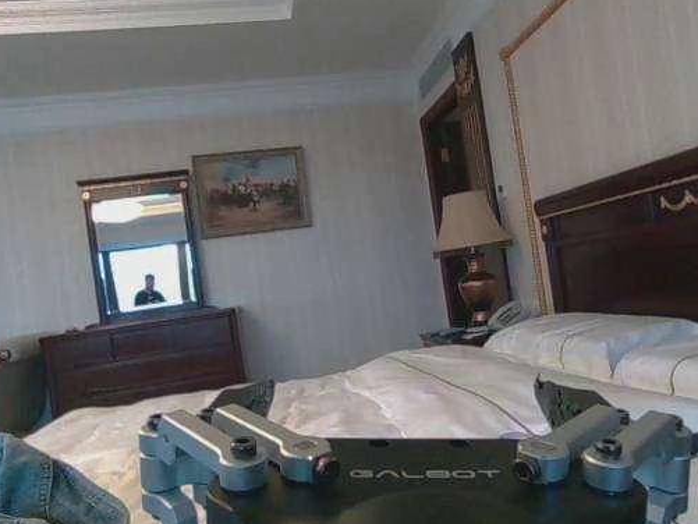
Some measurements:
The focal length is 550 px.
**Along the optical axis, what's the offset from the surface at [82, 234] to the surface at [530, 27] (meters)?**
-1.41 m.

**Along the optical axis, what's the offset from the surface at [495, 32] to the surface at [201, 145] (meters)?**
1.19 m.

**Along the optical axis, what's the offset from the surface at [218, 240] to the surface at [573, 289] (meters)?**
-1.68 m.

